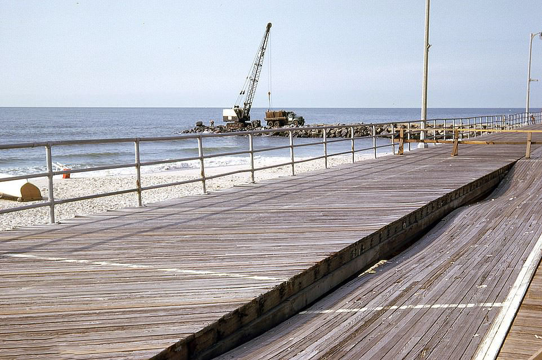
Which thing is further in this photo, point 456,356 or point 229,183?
point 229,183

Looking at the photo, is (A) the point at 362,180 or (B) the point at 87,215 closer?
(B) the point at 87,215

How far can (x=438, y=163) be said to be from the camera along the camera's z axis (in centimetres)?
1348

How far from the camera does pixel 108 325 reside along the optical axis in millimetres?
3344

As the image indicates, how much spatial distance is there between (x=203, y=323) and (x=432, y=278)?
7.52ft

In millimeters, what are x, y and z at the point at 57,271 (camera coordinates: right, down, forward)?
(-1745, 754, 4539)

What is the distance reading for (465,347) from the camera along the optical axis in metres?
3.32

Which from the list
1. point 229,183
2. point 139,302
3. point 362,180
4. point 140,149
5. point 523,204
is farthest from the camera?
point 140,149

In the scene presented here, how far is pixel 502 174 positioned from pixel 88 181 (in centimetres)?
2020

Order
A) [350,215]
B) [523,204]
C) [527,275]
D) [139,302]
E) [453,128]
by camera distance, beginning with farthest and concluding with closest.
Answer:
[453,128] → [523,204] → [350,215] → [527,275] → [139,302]

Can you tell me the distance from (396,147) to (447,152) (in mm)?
39250

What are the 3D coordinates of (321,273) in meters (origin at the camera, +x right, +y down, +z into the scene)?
(0.43, 0.78, 4.64)

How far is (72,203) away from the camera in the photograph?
20.2 m

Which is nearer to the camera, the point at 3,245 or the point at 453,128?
the point at 3,245

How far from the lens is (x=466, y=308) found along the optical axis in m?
3.97

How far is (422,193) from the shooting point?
848 centimetres

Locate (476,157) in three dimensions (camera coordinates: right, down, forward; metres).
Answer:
(5.56, -0.62, 14.98)

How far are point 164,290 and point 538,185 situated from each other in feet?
28.3

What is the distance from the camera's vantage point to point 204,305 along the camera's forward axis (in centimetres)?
363

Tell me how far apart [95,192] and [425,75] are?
13906 mm

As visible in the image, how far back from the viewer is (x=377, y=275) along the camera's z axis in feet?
16.0

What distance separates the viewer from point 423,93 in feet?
66.0

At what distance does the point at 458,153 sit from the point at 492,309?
13176mm
